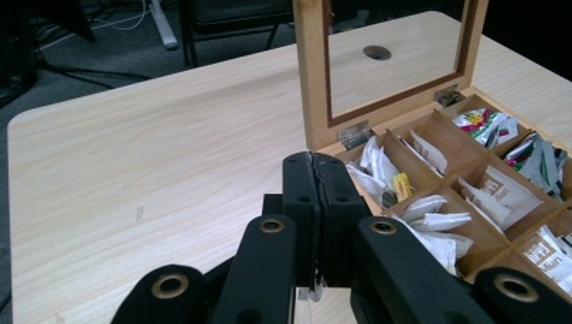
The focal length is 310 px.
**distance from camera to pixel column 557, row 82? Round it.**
Looks like 51 centimetres.

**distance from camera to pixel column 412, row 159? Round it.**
Looks like 29 centimetres.

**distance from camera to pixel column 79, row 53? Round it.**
Looks like 163 centimetres.

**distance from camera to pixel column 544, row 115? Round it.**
Looks like 46 centimetres.

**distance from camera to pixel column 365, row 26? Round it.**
Looks like 28 centimetres.

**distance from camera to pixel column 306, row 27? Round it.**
Looks like 23 centimetres.

